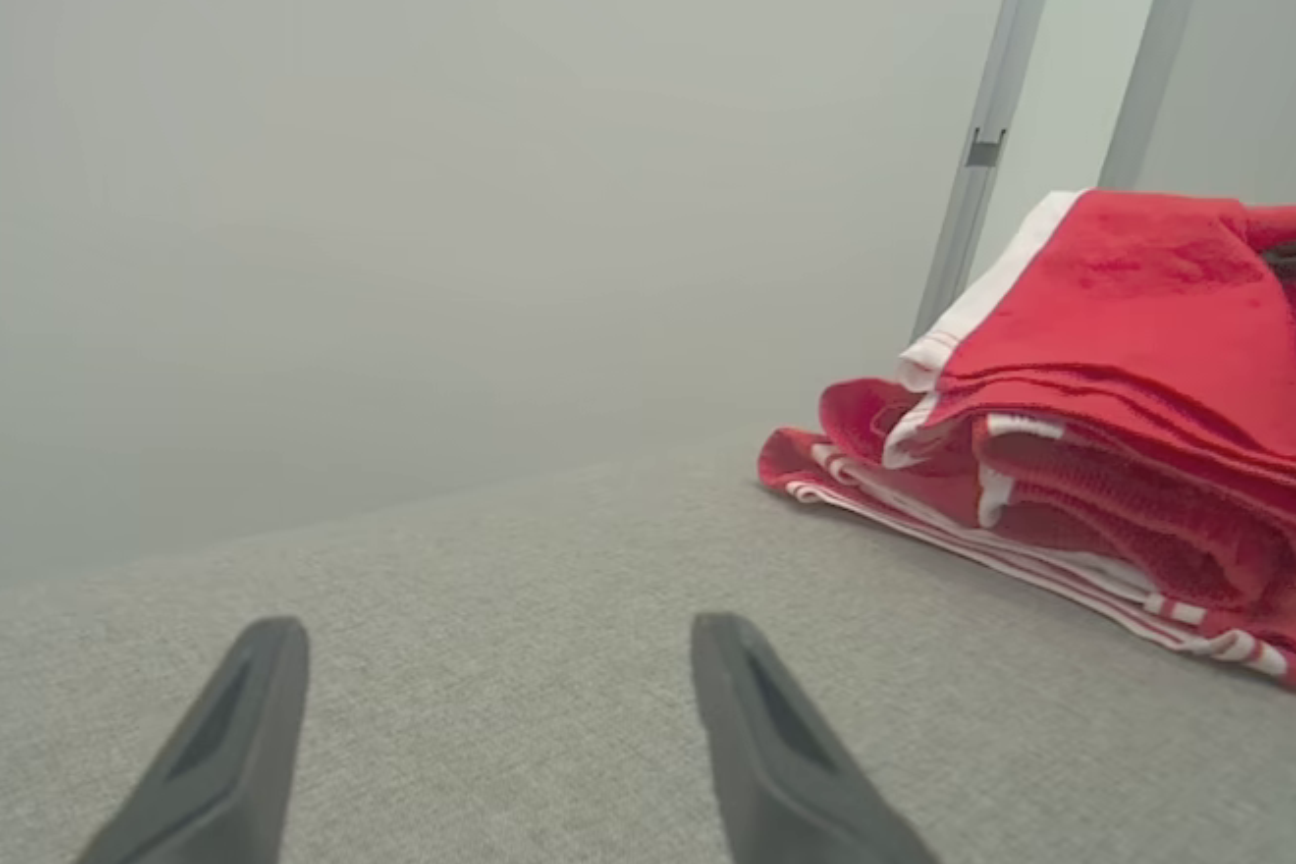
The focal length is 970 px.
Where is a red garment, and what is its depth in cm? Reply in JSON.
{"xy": [1167, 427], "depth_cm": 28.5}
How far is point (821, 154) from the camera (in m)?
0.83
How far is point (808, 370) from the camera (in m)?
0.94
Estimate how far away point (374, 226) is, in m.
0.63
